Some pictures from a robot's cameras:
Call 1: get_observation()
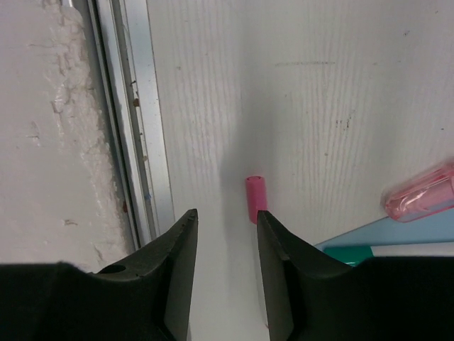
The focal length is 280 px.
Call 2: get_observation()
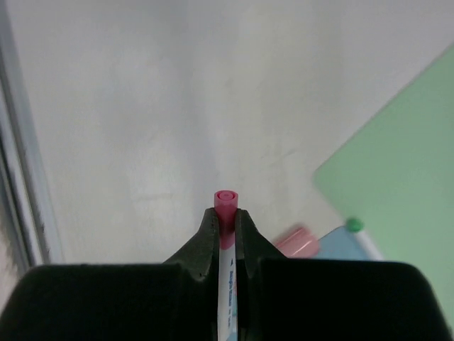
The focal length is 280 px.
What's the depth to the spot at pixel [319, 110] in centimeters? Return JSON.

{"answer_cm": 23.5}

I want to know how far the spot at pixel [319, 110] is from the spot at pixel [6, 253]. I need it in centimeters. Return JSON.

{"answer_cm": 29.1}

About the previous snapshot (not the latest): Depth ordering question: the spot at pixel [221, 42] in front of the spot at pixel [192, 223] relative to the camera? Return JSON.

{"answer": false}

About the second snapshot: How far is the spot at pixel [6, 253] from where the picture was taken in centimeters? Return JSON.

{"answer_cm": 23.3}

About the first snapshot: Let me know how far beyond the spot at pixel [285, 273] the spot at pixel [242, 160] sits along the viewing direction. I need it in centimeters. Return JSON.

{"answer_cm": 11.0}

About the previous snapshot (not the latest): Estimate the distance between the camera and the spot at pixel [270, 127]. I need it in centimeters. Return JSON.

{"answer_cm": 17.4}

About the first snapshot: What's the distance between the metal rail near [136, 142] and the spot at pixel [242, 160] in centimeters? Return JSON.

{"answer_cm": 7.3}

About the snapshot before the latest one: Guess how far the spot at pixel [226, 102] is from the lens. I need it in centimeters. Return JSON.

{"answer_cm": 17.2}

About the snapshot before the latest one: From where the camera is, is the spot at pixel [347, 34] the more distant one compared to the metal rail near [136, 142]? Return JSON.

{"answer": false}

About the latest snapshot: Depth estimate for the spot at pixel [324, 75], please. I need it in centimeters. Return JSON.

{"answer_cm": 23.1}

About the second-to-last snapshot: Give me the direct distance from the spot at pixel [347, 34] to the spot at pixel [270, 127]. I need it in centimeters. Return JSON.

{"answer_cm": 6.6}

